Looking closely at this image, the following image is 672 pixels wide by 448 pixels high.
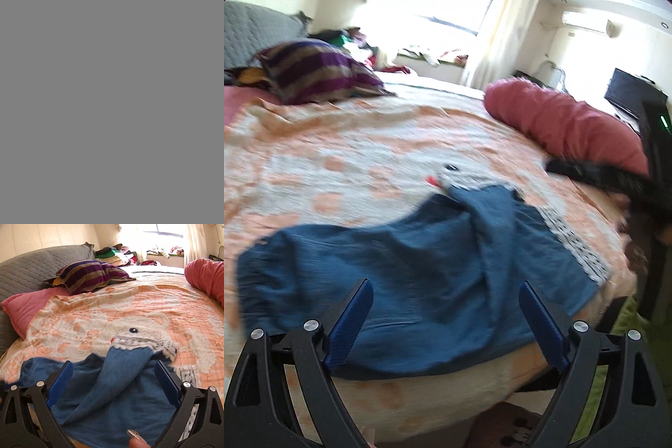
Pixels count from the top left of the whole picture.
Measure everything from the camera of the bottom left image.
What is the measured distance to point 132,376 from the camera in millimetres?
212

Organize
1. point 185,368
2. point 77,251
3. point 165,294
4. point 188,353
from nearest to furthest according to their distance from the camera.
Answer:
1. point 185,368
2. point 188,353
3. point 165,294
4. point 77,251

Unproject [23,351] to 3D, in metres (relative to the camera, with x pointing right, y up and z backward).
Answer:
(-0.419, -0.076, -0.366)

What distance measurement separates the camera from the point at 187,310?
38.5cm

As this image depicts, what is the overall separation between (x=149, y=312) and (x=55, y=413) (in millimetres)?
471

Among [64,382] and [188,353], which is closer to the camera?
[64,382]

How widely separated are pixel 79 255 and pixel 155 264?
1645 mm

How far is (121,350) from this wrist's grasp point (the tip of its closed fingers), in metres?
0.16

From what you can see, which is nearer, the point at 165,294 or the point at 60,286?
the point at 165,294

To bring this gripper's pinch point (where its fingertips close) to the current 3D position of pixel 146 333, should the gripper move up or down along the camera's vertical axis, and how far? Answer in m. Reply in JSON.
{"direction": "up", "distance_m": 0.041}

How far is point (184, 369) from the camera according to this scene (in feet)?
0.66

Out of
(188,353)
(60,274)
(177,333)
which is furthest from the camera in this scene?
(60,274)

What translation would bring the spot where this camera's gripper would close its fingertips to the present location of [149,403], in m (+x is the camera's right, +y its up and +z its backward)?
(0.071, -0.101, -0.040)

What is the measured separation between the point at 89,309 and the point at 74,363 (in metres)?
0.34

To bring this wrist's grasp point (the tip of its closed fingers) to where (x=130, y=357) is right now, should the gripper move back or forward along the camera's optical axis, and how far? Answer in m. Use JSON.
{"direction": "forward", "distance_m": 0.119}

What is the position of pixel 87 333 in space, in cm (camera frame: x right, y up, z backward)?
(-9.2, 0.9, -39.9)

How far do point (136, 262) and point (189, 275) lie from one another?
6.089 ft

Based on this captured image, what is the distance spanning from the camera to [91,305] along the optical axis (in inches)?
21.81

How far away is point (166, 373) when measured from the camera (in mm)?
85

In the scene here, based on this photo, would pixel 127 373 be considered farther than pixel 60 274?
No

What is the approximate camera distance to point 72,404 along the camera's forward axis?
0.618 feet

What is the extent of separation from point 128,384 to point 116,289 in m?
0.56

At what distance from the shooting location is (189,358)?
0.758 feet

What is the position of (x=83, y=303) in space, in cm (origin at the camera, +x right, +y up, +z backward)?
(-16.3, 18.7, -57.5)

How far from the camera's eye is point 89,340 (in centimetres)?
36.8

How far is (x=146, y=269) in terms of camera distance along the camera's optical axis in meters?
1.07

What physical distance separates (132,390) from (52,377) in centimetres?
17.2
